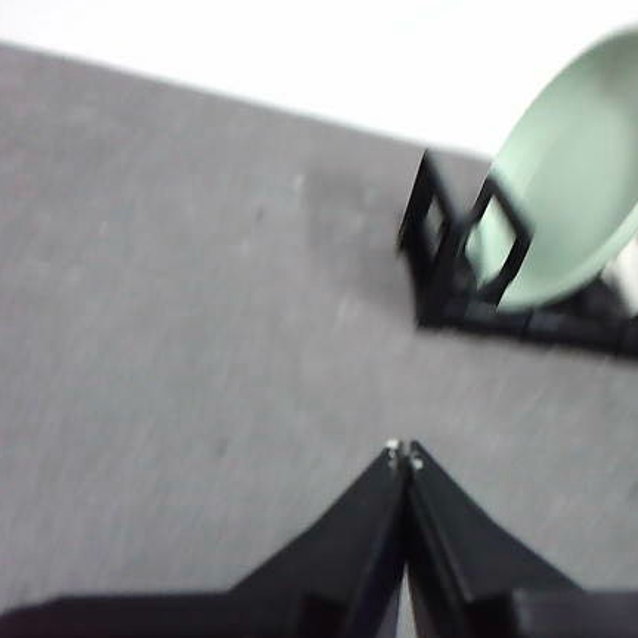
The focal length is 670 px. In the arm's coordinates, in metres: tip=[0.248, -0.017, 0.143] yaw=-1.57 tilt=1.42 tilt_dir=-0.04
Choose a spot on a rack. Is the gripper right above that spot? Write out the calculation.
Rack: at (570, 321)
Where the gripper would land: below the picture
Error right in the picture ≈ 0.144 m
Error up in the picture ≈ 0.301 m
Picture right, in the arm's axes = (cos(yaw), sin(yaw)) = (cos(-1.57), sin(-1.57)) = (0.001, -1.000)
Picture up, in the arm's axes = (-sin(yaw), cos(yaw)) = (1.000, 0.001)
Move = error right · picture right + error up · picture up = 0.144 · (0.001, -1.000) + 0.301 · (1.000, 0.001) = (0.301, -0.144) m
Goal = tip + move = (0.248, -0.017) + (0.301, -0.144) = (0.549, -0.161) m
Length of the move = √(0.301² + (-0.144)²) = 0.334 m
Lined up (within 0.02 m)? 0.334 ≥ 0.02, so no
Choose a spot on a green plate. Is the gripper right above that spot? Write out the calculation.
Green plate: at (592, 158)
Where the gripper would land: below the picture
Error right in the picture ≈ 0.137 m
Error up in the picture ≈ 0.367 m
Picture right, in the arm's axes = (cos(yaw), sin(yaw)) = (cos(-1.57), sin(-1.57)) = (0.001, -1.000)
Picture up, in the arm's axes = (-sin(yaw), cos(yaw)) = (1.000, 0.001)
Move = error right · picture right + error up · picture up = 0.137 · (0.001, -1.000) + 0.367 · (1.000, 0.001) = (0.367, -0.137) m
Goal = tip + move = (0.248, -0.017) + (0.367, -0.137) = (0.615, -0.154) m
Length of the move = √(0.367² + (-0.137)²) = 0.392 m
Lined up (within 0.02 m)? 0.392 ≥ 0.02, so no
